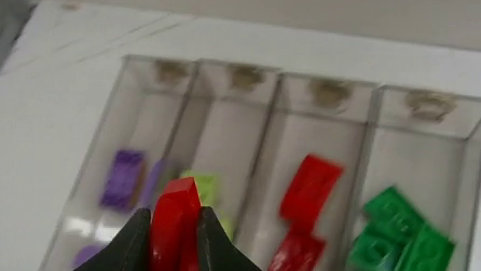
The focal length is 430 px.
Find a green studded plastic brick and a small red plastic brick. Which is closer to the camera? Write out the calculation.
Green studded plastic brick: at (425, 261), depth ≈ 30.4 cm
Small red plastic brick: at (308, 191), depth ≈ 33.9 cm
Compare the depths: 30.4 < 33.9
Closer: green studded plastic brick
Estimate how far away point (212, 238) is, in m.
0.111
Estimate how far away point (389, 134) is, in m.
0.379
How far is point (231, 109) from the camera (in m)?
0.433
